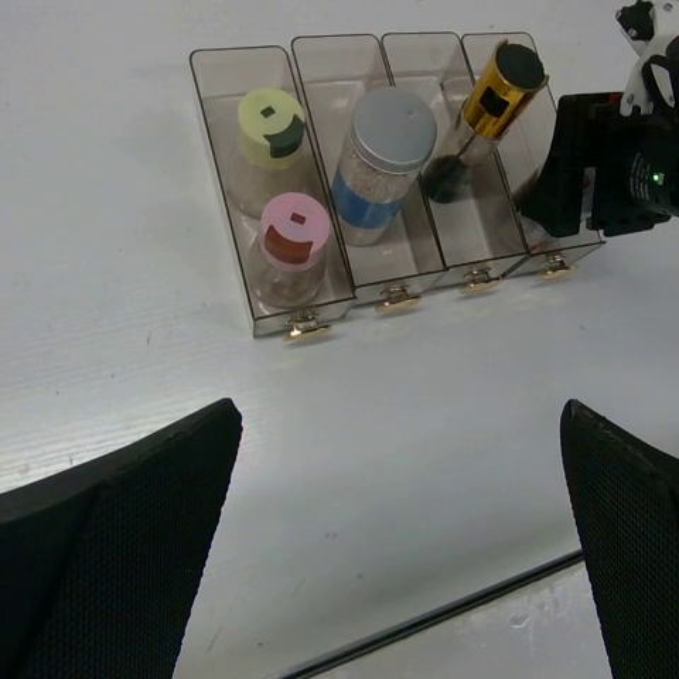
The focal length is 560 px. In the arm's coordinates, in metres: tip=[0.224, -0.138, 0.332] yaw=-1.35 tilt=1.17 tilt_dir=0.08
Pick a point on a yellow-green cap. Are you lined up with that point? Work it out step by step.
Yellow-green cap: at (269, 113)
Going straight down, the gripper lands at: (289, 463)
Offset right in the picture ~ -0.041 m
Offset up in the picture ~ 0.235 m
Picture right, in the arm's axes = (cos(yaw), sin(yaw)) = (cos(-1.35), sin(-1.35)) = (0.219, -0.976)
Picture up, in the arm's axes = (-sin(yaw), cos(yaw)) = (0.976, 0.219)
Move = offset right * picture right + offset up * picture up = -0.041 * (0.219, -0.976) + 0.235 * (0.976, 0.219) = (0.220, 0.091) m
New position = tip + move = (0.224, -0.138) + (0.220, 0.091) = (0.444, -0.047) m
Distance to move = sqrt(0.220**2 + 0.091**2) = 0.238 m
Lined up (within 0.02 m)? 0.238 >= 0.02, so no
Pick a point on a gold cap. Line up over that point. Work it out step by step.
Gold cap: at (511, 81)
Going straight down, the gripper lands at: (289, 463)
Offset right in the picture ~ 0.114 m
Offset up in the picture ~ 0.249 m
Picture right, in the arm's axes = (cos(yaw), sin(yaw)) = (cos(-1.35), sin(-1.35)) = (0.219, -0.976)
Picture up, in the arm's axes = (-sin(yaw), cos(yaw)) = (0.976, 0.219)
Move = offset right * picture right + offset up * picture up = 0.114 * (0.219, -0.976) + 0.249 * (0.976, 0.219) = (0.268, -0.057) m
New position = tip + move = (0.224, -0.138) + (0.268, -0.057) = (0.492, -0.195) m
Distance to move = sqrt(0.268**2 + (-0.057)**2) = 0.274 m
Already lined up (within 0.02 m)? 0.274 >= 0.02, so no
